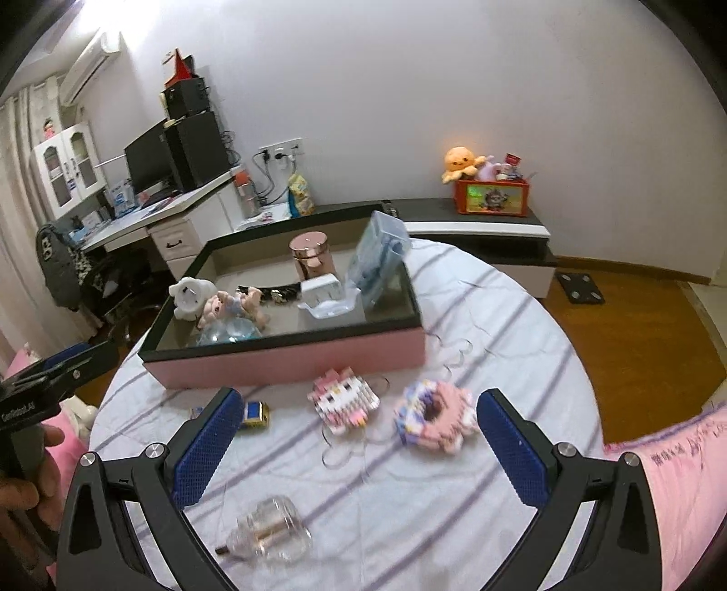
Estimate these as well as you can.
In this photo, of the pink box @ column 291, row 364 and the low black-and-white cabinet @ column 477, row 227, the more distant one is the low black-and-white cabinet.
From the viewpoint of this photo, the surface at column 491, row 535 is 0.12m away.
The depth of the surface at column 316, row 298 exceeds that of the surface at column 377, row 552 by 0.15m.
By my estimate, the orange toy box @ column 493, row 196 is 1.03m from the camera.
The distance from the camera to the surface at column 353, row 130 is 1.14m.
The surface at column 330, row 196 is more remote from the camera than the surface at column 213, row 516 by 1.25m.
